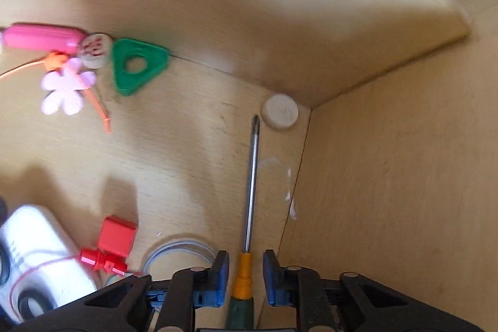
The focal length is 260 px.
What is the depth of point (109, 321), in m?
0.058
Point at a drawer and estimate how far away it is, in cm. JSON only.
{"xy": [404, 179], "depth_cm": 10.0}
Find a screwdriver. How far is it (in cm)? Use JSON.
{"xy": [252, 186], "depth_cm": 17.6}
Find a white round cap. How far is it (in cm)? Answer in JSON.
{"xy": [280, 112], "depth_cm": 18.1}
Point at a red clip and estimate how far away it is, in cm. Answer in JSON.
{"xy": [112, 245], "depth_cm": 13.6}
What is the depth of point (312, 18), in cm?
10.1
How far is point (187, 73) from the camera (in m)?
0.166
